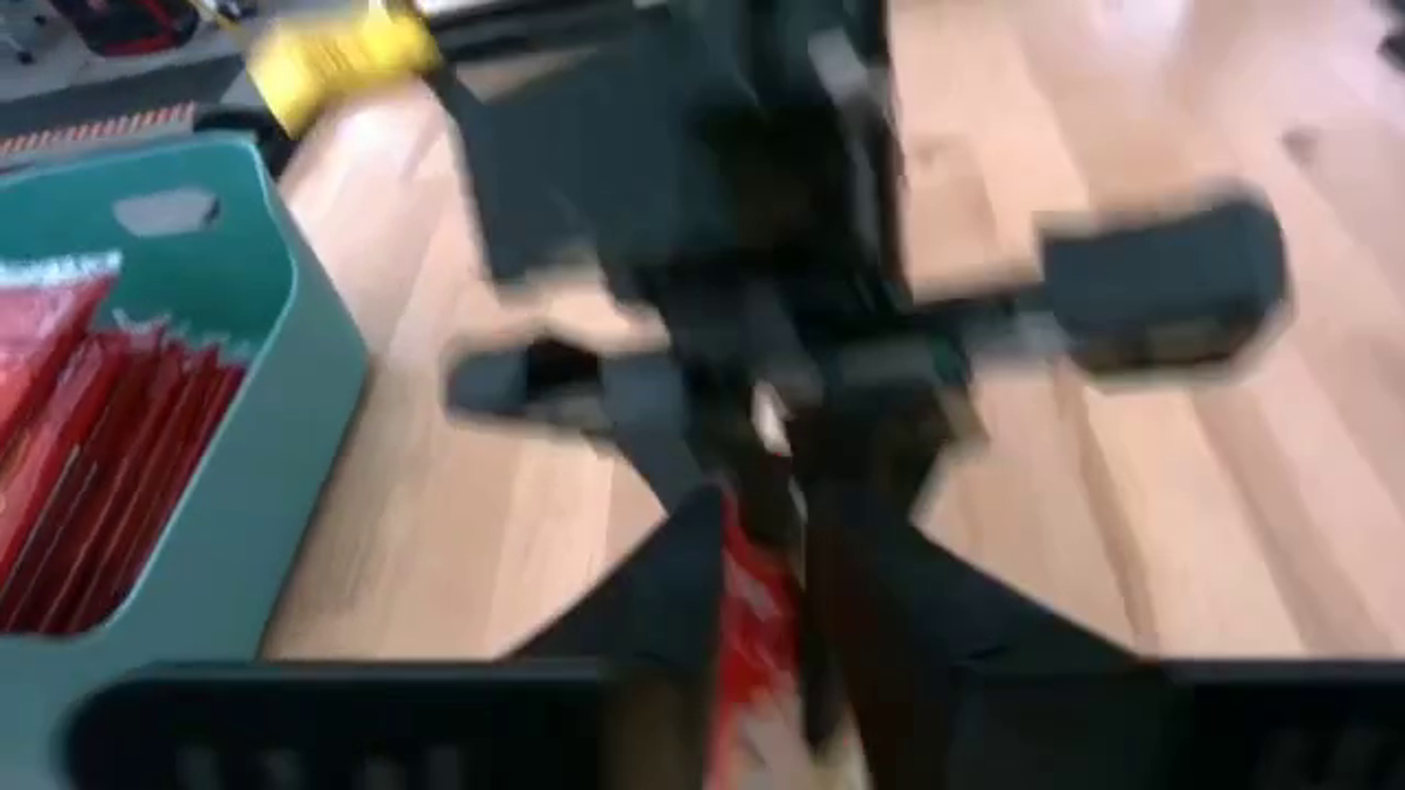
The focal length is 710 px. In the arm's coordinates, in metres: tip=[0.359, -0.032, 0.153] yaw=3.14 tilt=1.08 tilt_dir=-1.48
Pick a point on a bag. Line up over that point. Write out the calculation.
Bag: at (756, 626)
Where the gripper would land: (807, 668)
Offset right in the picture ≈ -0.010 m
Offset up in the picture ≈ 0.005 m
Picture right, in the arm's axes = (cos(yaw), sin(yaw)) = (cos(3.14), sin(3.14)) = (-1.000, 0.002)
Picture up, in the arm's axes = (-sin(yaw), cos(yaw)) = (-0.002, -1.000)
Move = offset right * picture right + offset up * picture up = -0.010 * (-1.000, 0.002) + 0.005 * (-0.002, -1.000) = (0.010, -0.005) m
New position = tip + move = (0.359, -0.032) + (0.010, -0.005) = (0.369, -0.037) m
Length of the move = sqrt(0.010^2 + (-0.005)^2) = 0.011 m
Lined up to begin with (within 0.02 m)? 0.011 < 0.02, so yes
